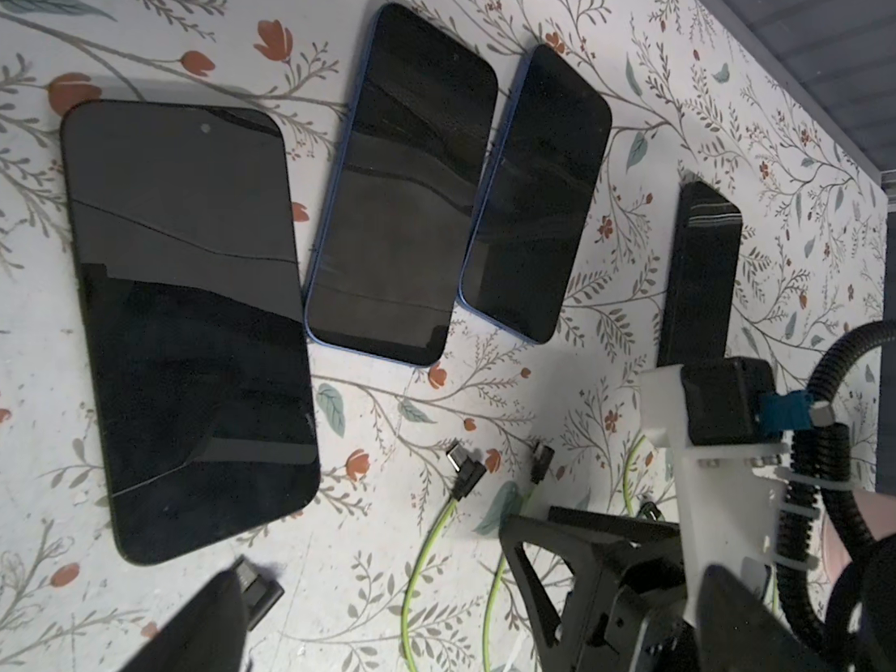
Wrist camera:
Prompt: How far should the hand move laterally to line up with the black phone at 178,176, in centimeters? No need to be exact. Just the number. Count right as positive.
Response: -10

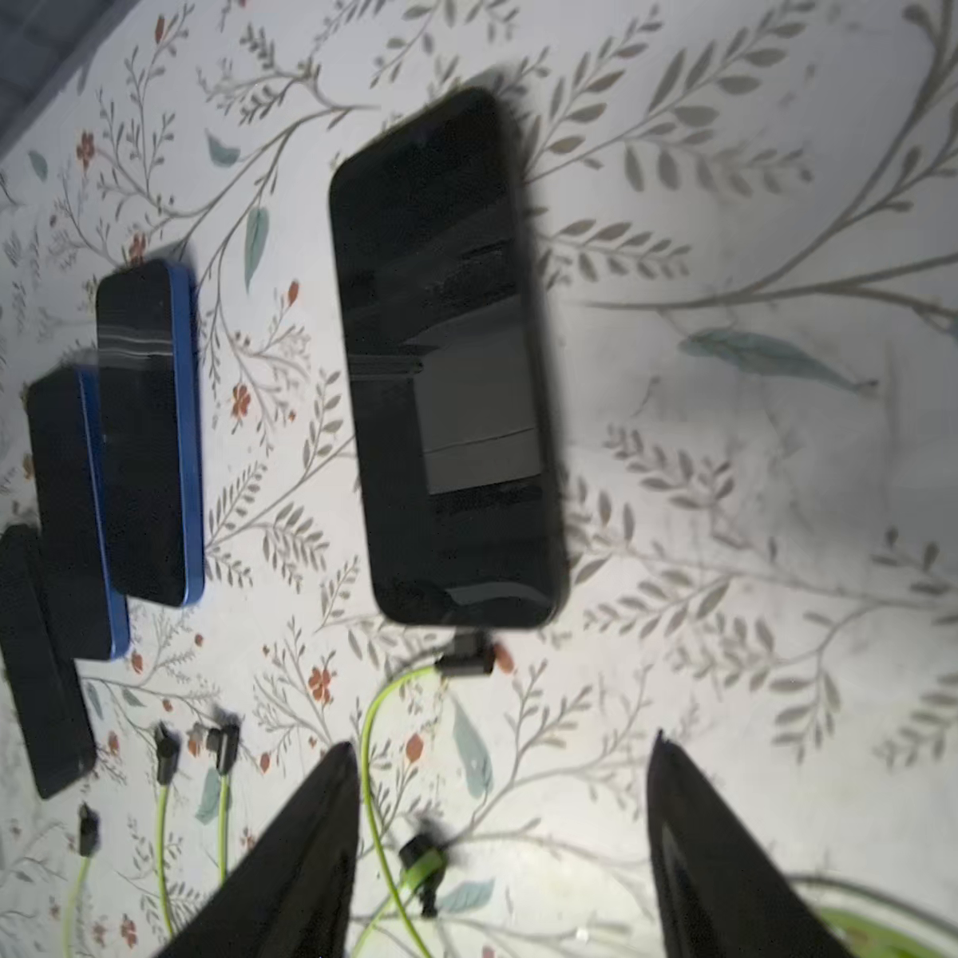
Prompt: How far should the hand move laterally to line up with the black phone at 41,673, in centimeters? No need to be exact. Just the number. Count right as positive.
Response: -28

